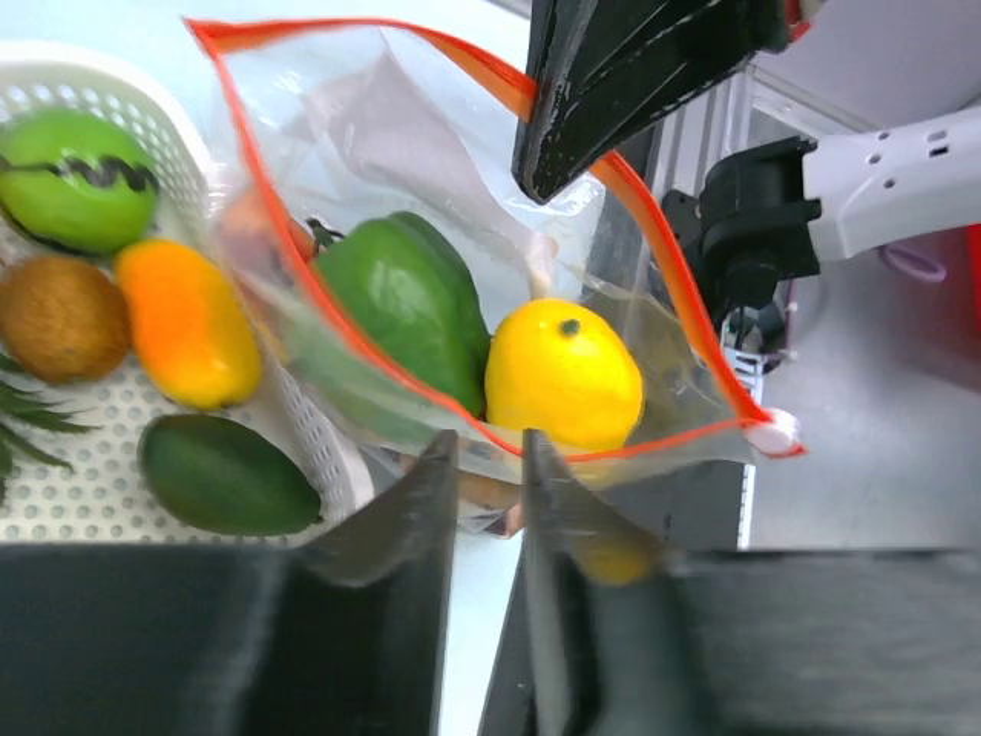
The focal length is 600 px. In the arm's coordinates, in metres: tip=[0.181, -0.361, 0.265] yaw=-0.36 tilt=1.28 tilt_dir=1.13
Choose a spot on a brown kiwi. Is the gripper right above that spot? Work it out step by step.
Brown kiwi: at (59, 315)
Going straight down, the gripper lands at: (389, 548)
Error right in the image ≈ -0.180 m
Error up in the image ≈ 0.102 m
Image right, in the arm's axes = (cos(yaw), sin(yaw)) = (cos(-0.36), sin(-0.36)) = (0.936, -0.352)
Image up, in the arm's axes = (-sin(yaw), cos(yaw)) = (0.352, 0.936)
Move = error right * image right + error up * image up = -0.180 * (0.936, -0.352) + 0.102 * (0.352, 0.936) = (-0.133, 0.159) m
Target = tip + move = (0.181, -0.361) + (-0.133, 0.159) = (0.048, -0.202) m
Distance to move = sqrt((-0.133)^2 + 0.159^2) = 0.207 m
Lined up (within 0.02 m)? 0.207 >= 0.02, so no
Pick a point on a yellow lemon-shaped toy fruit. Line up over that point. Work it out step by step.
Yellow lemon-shaped toy fruit: at (563, 373)
Going straight down, the gripper lands at: (389, 548)
Error right in the image ≈ 0.041 m
Error up in the image ≈ 0.043 m
Image right, in the arm's axes = (cos(yaw), sin(yaw)) = (cos(-0.36), sin(-0.36)) = (0.936, -0.352)
Image up, in the arm's axes = (-sin(yaw), cos(yaw)) = (0.352, 0.936)
Move = error right * image right + error up * image up = 0.041 * (0.936, -0.352) + 0.043 * (0.352, 0.936) = (0.054, 0.026) m
Target = tip + move = (0.181, -0.361) + (0.054, 0.026) = (0.235, -0.335) m
Distance to move = sqrt(0.054^2 + 0.026^2) = 0.060 m
Lined up to begin with (within 0.02 m)? 0.060 >= 0.02, so no
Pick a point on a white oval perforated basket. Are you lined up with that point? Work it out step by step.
White oval perforated basket: at (138, 92)
Going straight down, the gripper lands at: (389, 548)
Error right in the image ≈ -0.164 m
Error up in the image ≈ 0.233 m
Image right, in the arm's axes = (cos(yaw), sin(yaw)) = (cos(-0.36), sin(-0.36)) = (0.936, -0.352)
Image up, in the arm's axes = (-sin(yaw), cos(yaw)) = (0.352, 0.936)
Move = error right * image right + error up * image up = -0.164 * (0.936, -0.352) + 0.233 * (0.352, 0.936) = (-0.071, 0.276) m
Target = tip + move = (0.181, -0.361) + (-0.071, 0.276) = (0.110, -0.085) m
Distance to move = sqrt((-0.071)^2 + 0.276^2) = 0.285 m
Lined up (within 0.02 m)? 0.285 >= 0.02, so no
